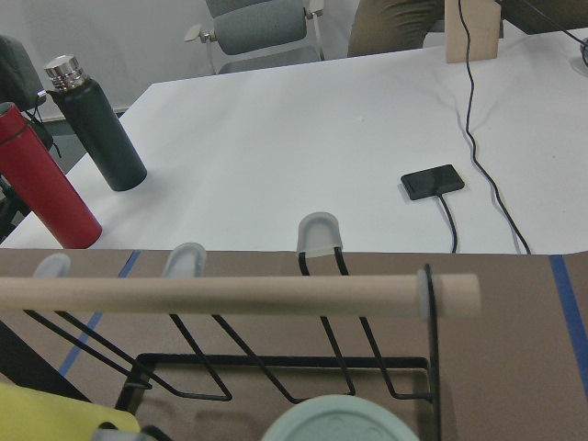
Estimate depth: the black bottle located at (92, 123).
68.2 cm
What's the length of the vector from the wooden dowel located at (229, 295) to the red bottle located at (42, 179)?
54.4 cm
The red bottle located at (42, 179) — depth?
58.5 cm
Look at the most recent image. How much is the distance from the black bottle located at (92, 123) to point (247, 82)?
42.0 cm
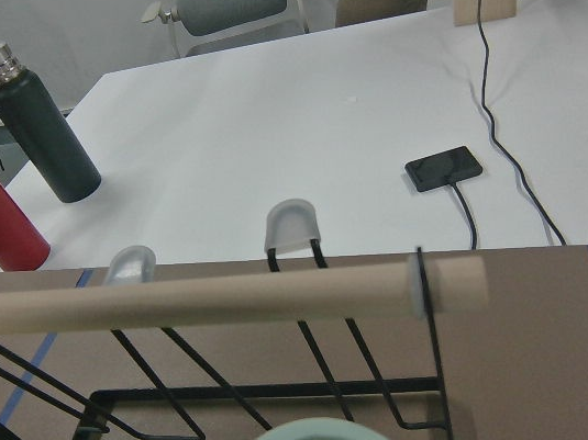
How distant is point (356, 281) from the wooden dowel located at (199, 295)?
4.6 cm
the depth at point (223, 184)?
69.3 cm
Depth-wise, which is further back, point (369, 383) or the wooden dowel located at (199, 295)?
point (369, 383)
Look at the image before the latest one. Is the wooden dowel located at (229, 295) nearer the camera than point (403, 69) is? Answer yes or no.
yes
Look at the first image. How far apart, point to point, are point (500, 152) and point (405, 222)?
19.6 cm
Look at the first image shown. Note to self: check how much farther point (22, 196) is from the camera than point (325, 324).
37.2 cm
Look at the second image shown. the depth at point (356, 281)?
13.5 cm
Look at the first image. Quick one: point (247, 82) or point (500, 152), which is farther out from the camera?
point (247, 82)
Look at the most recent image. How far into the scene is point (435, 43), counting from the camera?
83.5 cm
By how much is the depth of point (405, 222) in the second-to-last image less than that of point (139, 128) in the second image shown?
32.5 cm
